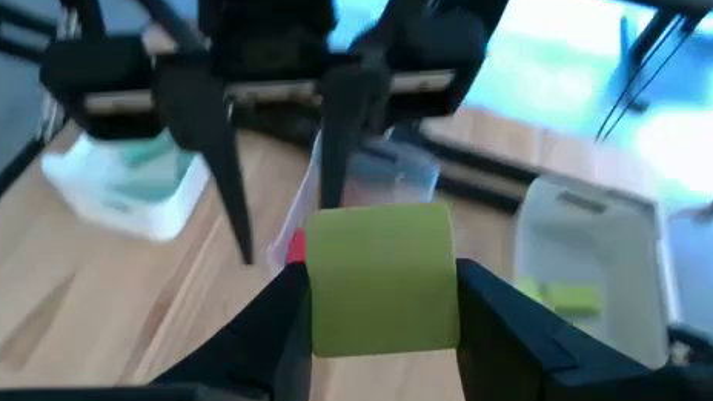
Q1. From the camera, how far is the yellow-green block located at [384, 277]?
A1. 10.1 cm.

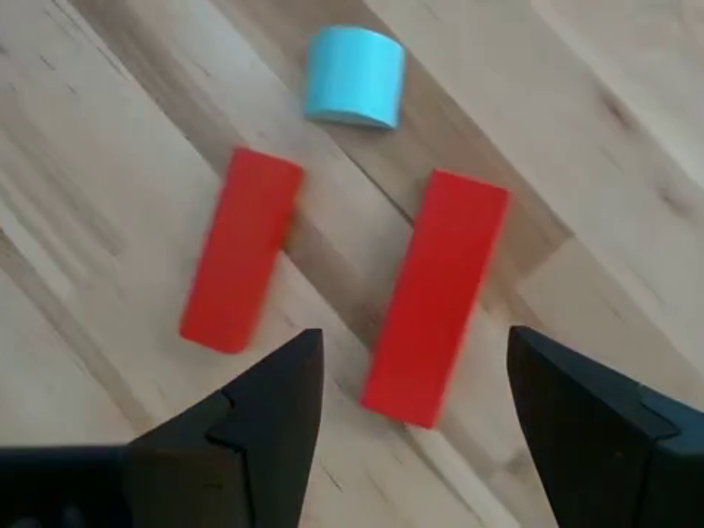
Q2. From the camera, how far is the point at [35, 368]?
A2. 21.0 cm.

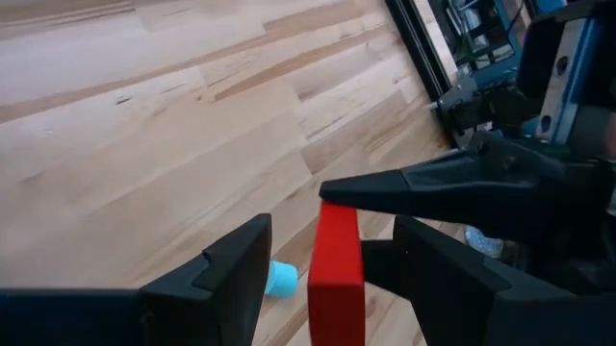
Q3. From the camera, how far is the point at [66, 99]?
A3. 25.7 cm.

